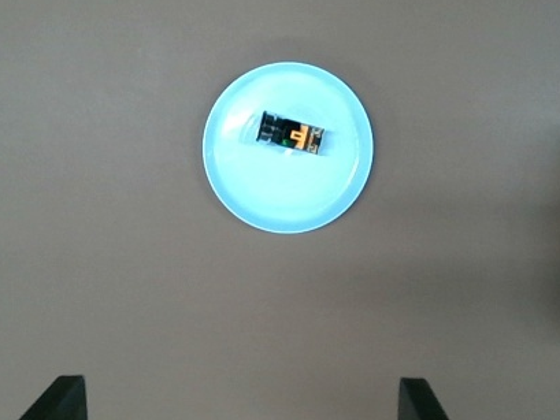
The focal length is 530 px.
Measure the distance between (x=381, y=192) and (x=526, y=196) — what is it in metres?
0.16

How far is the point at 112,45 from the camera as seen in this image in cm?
58.9

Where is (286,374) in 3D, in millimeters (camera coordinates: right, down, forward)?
(8, 194, 628)

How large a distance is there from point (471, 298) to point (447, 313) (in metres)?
0.03

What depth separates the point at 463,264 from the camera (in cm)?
60.7

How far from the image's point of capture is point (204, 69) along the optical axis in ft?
1.93

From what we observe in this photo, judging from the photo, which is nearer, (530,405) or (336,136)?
(336,136)

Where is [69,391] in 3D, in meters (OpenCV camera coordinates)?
(-0.055, 0.048, 0.138)

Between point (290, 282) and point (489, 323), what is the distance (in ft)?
0.77

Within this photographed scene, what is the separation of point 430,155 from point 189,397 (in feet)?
1.31

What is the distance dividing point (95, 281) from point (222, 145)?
0.22 m

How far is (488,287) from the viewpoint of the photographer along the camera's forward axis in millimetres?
609

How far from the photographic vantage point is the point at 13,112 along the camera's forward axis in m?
0.60

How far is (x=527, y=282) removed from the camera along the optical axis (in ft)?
1.99

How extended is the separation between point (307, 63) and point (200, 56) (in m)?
0.12

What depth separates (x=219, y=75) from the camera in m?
0.59

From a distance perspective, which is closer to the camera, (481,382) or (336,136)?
(336,136)

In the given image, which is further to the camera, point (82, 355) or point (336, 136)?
point (82, 355)

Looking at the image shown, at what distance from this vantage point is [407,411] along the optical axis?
143 mm

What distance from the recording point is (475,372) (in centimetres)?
62.1

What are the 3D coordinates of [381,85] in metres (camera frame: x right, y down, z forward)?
(0.112, -0.138, 0.586)
